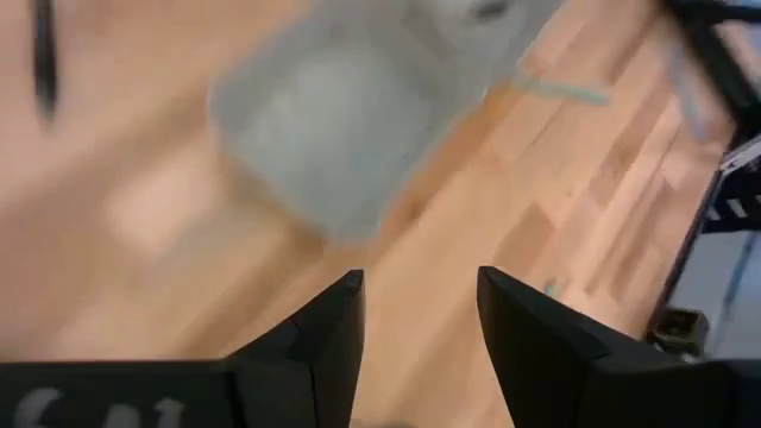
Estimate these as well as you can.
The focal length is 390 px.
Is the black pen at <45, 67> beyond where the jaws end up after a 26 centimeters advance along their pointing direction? no
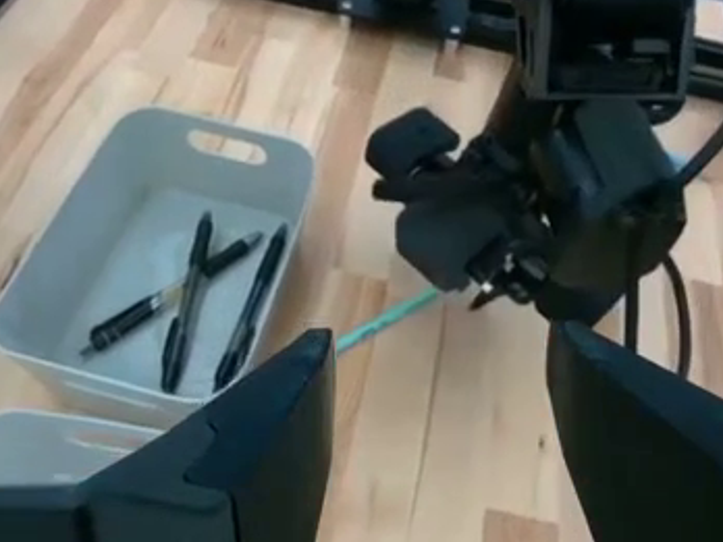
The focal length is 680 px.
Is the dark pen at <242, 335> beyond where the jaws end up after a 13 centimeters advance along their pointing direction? yes
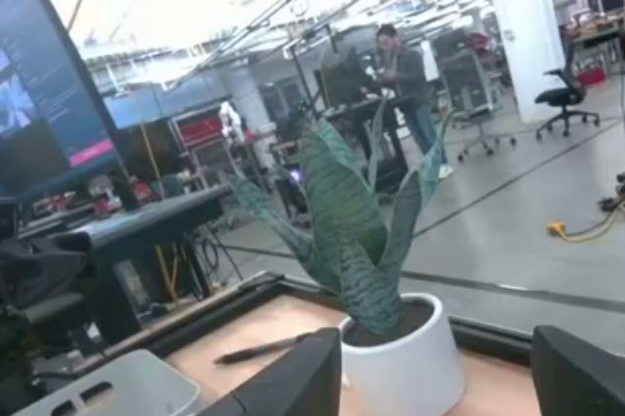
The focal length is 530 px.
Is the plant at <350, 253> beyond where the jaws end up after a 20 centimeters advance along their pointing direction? yes
